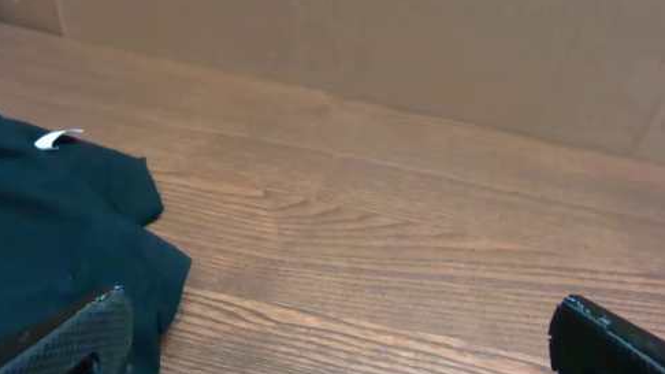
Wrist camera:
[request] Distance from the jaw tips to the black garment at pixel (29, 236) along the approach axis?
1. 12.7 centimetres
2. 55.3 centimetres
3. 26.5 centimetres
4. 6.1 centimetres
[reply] 1. 12.7 centimetres
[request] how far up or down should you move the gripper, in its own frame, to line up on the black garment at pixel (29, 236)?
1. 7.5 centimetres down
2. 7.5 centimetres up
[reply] 1. 7.5 centimetres down
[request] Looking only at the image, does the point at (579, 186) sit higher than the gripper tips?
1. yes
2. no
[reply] 1. yes
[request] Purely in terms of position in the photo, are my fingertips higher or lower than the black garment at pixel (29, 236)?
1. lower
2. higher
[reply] 1. lower
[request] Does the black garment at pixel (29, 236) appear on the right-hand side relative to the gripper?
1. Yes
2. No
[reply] 2. No
